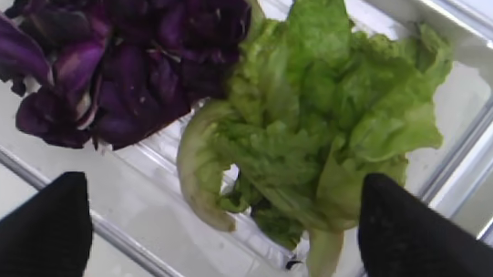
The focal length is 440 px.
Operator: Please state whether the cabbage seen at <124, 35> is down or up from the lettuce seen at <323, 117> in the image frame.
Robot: up
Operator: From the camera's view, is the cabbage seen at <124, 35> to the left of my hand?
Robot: yes
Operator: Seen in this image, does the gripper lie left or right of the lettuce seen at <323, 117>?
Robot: left
